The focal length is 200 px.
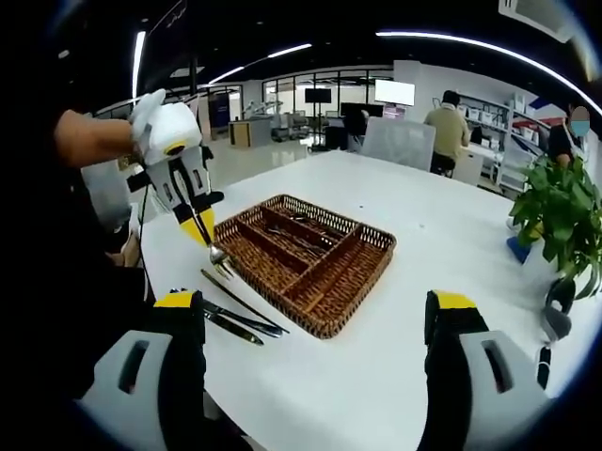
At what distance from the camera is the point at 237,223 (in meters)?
0.475

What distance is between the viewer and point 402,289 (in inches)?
12.74

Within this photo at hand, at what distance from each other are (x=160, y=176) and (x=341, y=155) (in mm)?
1182

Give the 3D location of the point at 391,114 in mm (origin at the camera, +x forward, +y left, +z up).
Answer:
(2817, -1326, 1568)

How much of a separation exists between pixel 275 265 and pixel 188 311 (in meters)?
0.326

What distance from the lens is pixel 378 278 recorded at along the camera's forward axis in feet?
1.122

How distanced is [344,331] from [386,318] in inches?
2.85

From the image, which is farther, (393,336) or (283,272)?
(283,272)

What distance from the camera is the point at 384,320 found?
0.883ft

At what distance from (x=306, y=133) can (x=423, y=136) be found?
15.869 feet

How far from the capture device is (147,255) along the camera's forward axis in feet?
1.272

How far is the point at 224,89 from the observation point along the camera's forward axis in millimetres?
5215

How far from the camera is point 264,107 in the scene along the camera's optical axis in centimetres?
525.1

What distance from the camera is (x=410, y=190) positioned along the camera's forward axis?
0.754 meters

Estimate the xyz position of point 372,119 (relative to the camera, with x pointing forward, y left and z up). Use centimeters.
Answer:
(116.7, -39.8, 58.6)

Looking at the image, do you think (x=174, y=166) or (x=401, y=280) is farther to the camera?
(x=401, y=280)

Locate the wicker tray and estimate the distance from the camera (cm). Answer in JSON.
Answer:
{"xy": [324, 309], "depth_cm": 29.5}

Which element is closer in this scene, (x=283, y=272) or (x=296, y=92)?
(x=283, y=272)
